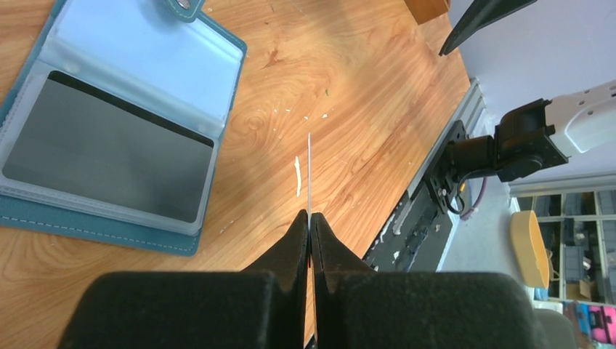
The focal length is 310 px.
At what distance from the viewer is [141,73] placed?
0.174 m

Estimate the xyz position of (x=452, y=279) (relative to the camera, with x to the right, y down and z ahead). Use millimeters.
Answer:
(15, 11, 34)

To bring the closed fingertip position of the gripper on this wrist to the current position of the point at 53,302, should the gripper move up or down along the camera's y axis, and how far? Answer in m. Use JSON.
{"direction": "down", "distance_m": 0.039}

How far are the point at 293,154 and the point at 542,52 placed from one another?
2.112 ft

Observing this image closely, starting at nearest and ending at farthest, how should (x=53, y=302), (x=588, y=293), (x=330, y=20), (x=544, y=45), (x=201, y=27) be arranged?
(x=53, y=302) < (x=201, y=27) < (x=330, y=20) < (x=544, y=45) < (x=588, y=293)

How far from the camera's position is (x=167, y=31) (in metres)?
0.188

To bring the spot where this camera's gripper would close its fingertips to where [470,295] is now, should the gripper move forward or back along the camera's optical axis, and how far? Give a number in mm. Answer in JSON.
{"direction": "back", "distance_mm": 117}

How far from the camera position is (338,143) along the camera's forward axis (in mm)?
309

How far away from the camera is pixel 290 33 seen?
0.922ft

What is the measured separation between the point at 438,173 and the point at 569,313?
13.278 feet

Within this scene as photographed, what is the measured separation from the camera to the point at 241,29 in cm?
24.1

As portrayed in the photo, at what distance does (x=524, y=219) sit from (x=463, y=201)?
0.302 meters

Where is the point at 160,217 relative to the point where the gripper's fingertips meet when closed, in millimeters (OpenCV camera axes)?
(-82, 3, 19)

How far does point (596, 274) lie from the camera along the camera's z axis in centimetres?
365.0

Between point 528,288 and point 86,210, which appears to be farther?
point 528,288

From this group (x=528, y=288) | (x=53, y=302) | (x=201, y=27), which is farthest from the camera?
(x=528, y=288)

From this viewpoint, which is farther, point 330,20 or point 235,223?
point 330,20

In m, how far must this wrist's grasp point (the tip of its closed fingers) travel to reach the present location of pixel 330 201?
0.142

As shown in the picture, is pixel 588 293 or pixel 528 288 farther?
pixel 588 293

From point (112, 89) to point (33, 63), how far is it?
3.1 centimetres

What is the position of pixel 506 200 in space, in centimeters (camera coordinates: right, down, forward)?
(46.2, 5.4, 74.5)

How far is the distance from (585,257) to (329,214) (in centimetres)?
500.6

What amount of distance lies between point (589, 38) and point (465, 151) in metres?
0.377

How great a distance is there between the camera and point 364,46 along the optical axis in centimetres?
36.8

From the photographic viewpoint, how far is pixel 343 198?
30.4 centimetres

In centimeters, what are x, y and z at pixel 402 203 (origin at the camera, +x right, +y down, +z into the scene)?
(10.8, 3.2, 38.4)

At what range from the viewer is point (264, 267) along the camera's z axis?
0.269 ft
